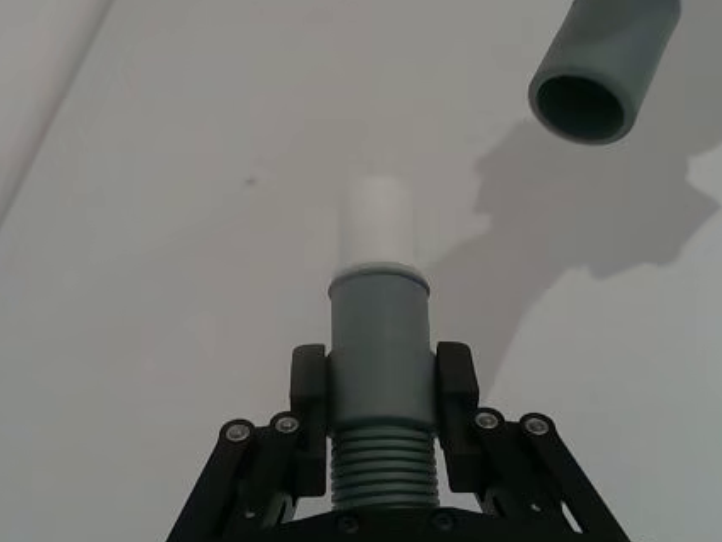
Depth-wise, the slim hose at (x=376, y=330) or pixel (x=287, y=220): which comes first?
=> The slim hose at (x=376, y=330).
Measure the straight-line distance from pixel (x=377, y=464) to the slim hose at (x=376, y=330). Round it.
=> 3 centimeters.
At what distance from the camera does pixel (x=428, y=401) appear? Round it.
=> 15 centimeters.
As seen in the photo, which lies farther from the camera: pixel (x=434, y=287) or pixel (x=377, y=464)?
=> Pixel (x=434, y=287).
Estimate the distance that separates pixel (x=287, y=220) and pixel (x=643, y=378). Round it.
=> 19 centimeters.
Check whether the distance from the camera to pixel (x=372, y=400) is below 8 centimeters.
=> No.
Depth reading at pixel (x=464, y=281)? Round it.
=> 30 centimeters.
